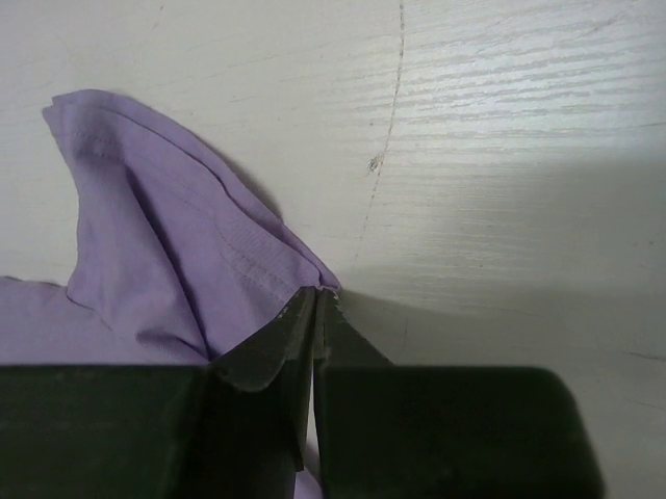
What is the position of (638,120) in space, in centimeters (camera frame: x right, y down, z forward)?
(7.5, -3.3, 9.9)

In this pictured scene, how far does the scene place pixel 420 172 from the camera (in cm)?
12.6

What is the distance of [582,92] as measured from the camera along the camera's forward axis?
0.103 metres

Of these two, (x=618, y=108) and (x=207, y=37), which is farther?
(x=207, y=37)

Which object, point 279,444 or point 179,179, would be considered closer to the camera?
point 279,444

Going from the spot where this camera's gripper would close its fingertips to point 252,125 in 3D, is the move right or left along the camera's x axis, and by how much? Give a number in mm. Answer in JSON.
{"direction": "left", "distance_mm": 24}

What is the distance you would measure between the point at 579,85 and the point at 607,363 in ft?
0.246

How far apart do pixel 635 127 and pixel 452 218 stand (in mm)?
50

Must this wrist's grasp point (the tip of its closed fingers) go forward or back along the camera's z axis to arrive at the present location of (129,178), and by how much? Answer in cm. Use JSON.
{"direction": "forward", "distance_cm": 3.3}

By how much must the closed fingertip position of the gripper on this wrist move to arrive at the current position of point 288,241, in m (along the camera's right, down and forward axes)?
(-0.010, -0.022, 0.004)

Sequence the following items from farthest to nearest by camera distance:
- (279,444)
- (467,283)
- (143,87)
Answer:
(143,87)
(467,283)
(279,444)

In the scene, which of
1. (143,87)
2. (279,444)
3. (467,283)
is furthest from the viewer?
(143,87)

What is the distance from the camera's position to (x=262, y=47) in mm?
145

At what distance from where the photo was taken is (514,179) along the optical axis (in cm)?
11.4

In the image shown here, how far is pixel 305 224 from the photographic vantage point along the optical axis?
0.150 m

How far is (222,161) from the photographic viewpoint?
0.523ft

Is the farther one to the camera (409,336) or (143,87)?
(143,87)

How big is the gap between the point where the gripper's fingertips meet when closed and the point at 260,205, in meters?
0.042

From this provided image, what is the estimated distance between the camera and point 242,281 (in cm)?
16.4

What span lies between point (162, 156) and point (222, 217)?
4.0 centimetres

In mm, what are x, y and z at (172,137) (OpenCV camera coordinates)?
(-67, -49, 169)

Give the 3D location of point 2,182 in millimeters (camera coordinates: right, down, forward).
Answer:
(-205, -46, 250)

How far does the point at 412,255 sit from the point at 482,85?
0.177 ft

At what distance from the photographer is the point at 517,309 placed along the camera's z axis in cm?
12.0

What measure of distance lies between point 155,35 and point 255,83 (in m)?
0.057

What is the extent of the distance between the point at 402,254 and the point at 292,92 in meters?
0.068

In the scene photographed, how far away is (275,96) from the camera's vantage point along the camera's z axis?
0.146 metres
